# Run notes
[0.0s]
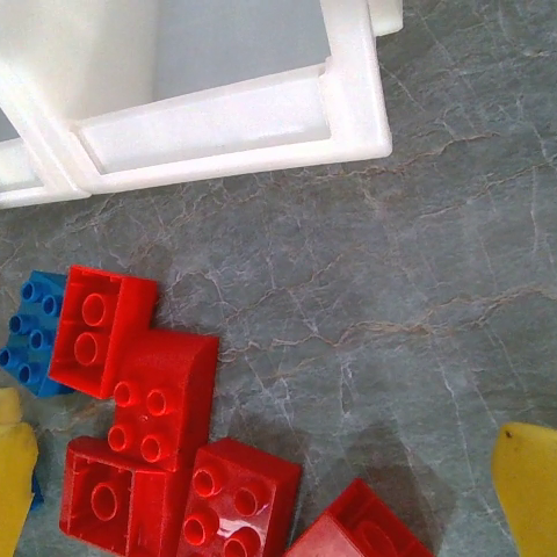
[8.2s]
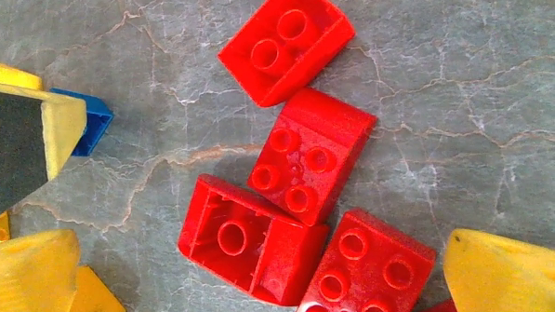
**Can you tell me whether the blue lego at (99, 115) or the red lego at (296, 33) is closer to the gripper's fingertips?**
The red lego

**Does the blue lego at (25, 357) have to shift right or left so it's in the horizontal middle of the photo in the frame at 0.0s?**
Right

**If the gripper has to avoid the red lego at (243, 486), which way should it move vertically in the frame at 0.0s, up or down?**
Up

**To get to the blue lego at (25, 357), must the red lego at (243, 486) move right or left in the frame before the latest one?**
Left

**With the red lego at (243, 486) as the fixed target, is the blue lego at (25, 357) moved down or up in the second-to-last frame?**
Down

